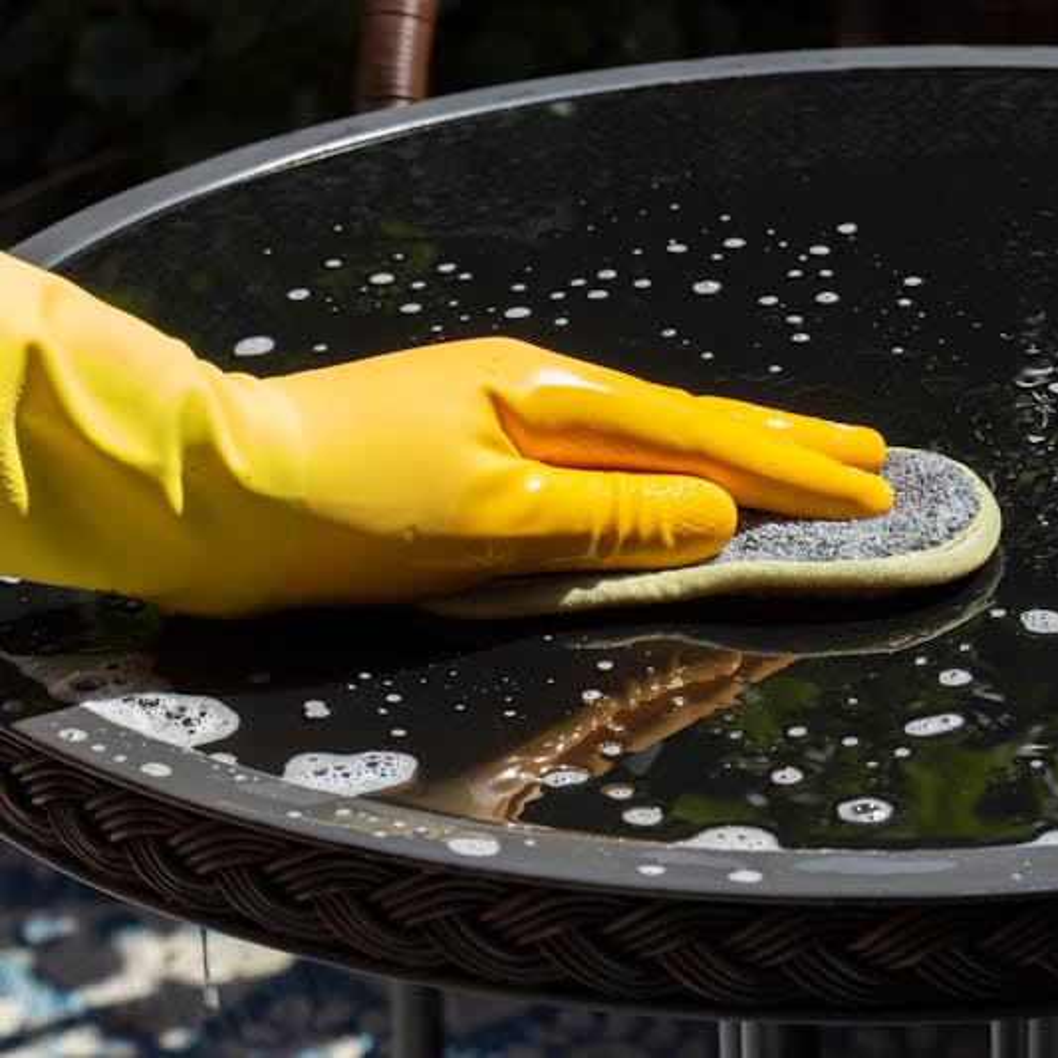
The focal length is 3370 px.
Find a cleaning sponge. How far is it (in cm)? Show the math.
Location: (791, 552)
Edge pixels: (433, 612), (997, 513)
Size in the image = sqrt((997 - 433)^2 + (612 - 513)^2) = 573 px
Physical size: about 13.5 cm
Depth = focal length * physical size / size in the image = 3370 * 13.5 / 573 = 79.4 cm
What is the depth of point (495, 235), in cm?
103.5
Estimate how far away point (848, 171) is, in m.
1.079
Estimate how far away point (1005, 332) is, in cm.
94.8
